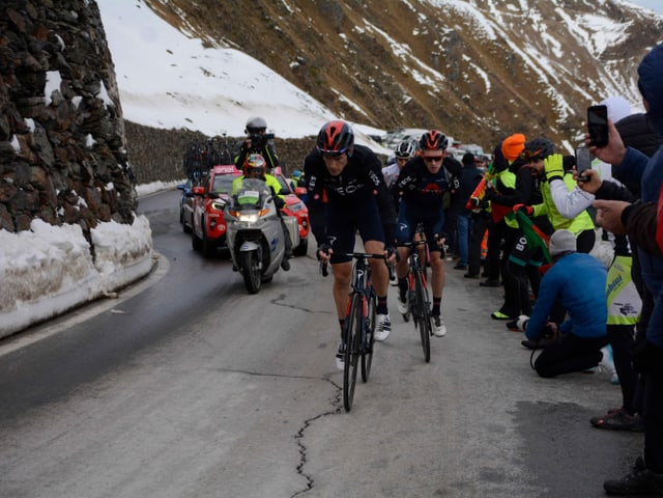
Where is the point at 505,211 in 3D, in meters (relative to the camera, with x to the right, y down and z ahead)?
(2.31, -0.50, 10.83)

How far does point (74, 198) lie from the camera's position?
36.3 feet

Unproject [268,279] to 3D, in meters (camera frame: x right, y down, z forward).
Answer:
(-0.98, 0.48, 12.69)

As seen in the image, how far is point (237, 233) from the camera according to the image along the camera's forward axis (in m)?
11.8

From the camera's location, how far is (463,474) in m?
4.66

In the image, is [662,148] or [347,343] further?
[347,343]

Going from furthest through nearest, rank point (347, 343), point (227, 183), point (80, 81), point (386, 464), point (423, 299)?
point (227, 183) → point (80, 81) → point (423, 299) → point (347, 343) → point (386, 464)

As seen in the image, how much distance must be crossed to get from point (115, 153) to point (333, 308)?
5.30 meters

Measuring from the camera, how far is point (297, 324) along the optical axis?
9.41 metres

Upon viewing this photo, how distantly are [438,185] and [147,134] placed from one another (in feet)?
114

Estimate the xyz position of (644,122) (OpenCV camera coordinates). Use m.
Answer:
(2.19, -0.88, 5.70)

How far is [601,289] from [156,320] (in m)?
5.07

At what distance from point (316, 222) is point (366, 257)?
1.78 ft

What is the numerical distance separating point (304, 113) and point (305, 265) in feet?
191

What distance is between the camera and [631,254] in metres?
5.61

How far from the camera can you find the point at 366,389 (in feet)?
21.9

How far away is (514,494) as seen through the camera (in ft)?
14.4

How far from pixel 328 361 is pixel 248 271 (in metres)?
4.06

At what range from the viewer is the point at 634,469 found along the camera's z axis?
4.35m

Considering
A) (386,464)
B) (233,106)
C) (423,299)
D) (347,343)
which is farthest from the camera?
(233,106)

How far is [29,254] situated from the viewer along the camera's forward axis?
883 centimetres

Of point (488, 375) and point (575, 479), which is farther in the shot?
point (488, 375)

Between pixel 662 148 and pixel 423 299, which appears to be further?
pixel 423 299
